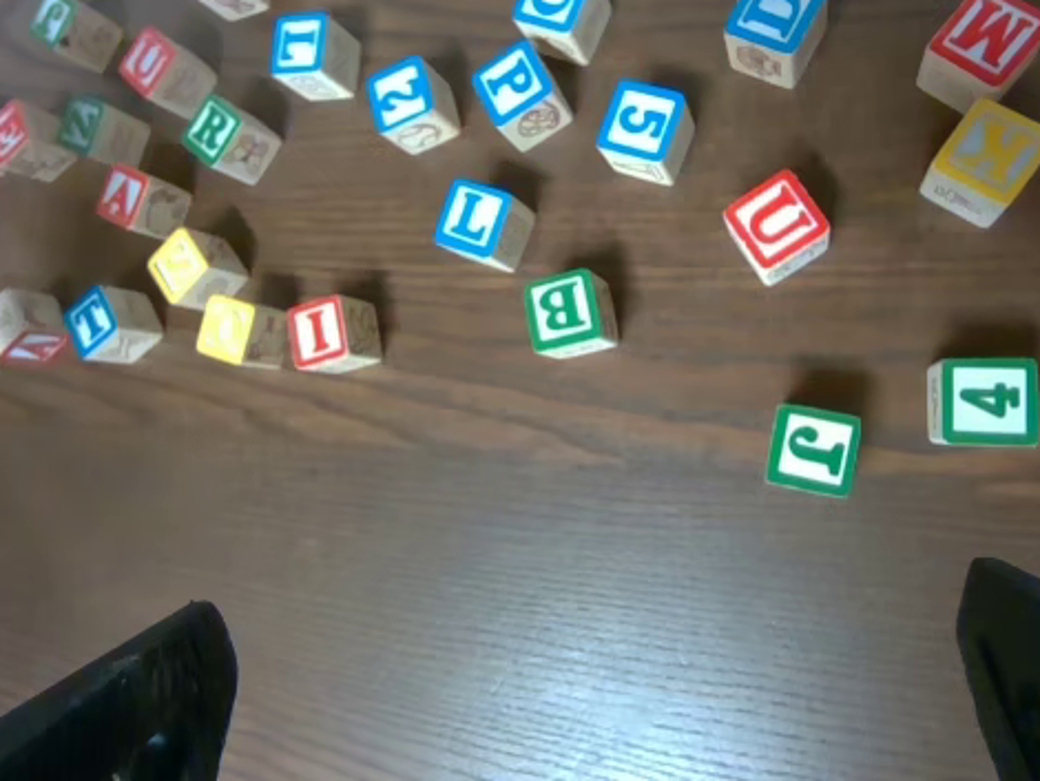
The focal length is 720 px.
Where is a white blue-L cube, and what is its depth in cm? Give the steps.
Location: (485, 220)
Endpoints: (444, 211), (528, 239)
Size in pixels = √((528 - 444)² + (239 - 211)²) = 89 px
Physical size ≈ 4.0 cm
Distance from the camera = focal length · physical size / size in pixels = 720 · 4.0 / 89 = 32.4 cm
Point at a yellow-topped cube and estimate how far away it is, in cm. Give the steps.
Location: (992, 153)
Endpoints: (952, 137), (1022, 187)
Size in pixels = √((1022 - 952)² + (187 - 137)²) = 86 px
Physical size ≈ 3.0 cm
Distance from the camera = focal length · physical size / size in pixels = 720 · 3.0 / 86 = 25.1 cm
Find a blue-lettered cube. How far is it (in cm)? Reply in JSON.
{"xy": [777, 25], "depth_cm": 27.7}
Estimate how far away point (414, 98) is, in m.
0.327
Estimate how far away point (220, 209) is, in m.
0.397
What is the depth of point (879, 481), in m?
0.284
